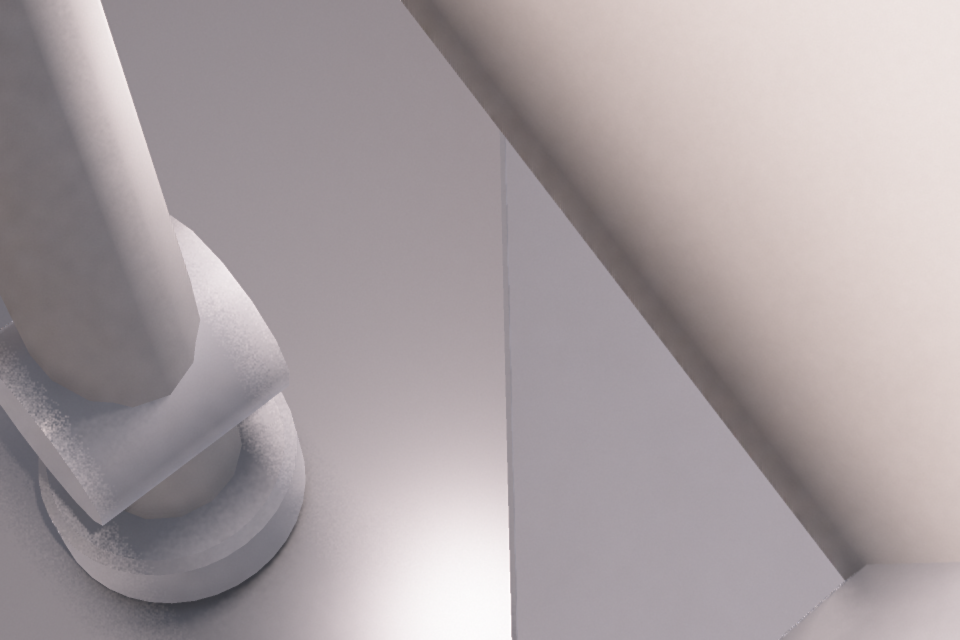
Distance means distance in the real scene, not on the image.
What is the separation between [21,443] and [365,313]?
5.64 inches

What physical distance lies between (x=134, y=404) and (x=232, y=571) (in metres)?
0.109

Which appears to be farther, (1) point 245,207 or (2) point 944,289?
(1) point 245,207

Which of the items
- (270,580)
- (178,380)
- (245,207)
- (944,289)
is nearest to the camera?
(944,289)

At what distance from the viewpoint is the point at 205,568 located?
0.700 metres

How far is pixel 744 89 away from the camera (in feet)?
0.520

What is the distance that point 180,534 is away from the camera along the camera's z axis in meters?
0.700

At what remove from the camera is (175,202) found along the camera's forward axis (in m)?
0.813

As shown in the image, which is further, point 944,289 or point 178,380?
point 178,380

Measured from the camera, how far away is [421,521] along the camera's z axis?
2.418ft

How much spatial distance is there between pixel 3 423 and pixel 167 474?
0.136 m

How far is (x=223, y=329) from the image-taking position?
0.637 metres

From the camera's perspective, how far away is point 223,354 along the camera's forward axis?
0.639 metres

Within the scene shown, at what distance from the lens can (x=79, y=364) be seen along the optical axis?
0.600m

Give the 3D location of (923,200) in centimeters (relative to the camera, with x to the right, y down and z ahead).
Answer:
(3.5, -1.0, 15.6)

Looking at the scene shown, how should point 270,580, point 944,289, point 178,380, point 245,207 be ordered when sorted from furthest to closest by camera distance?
point 245,207 > point 270,580 > point 178,380 > point 944,289

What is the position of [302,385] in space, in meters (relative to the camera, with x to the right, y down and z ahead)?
(-0.070, 0.026, 0.768)

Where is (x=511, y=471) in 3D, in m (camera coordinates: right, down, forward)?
(0.012, 0.058, 0.747)

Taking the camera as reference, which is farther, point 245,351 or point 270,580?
point 270,580

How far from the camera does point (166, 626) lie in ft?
2.364

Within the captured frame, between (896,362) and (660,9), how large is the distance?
35mm

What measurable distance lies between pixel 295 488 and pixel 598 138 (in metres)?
0.565
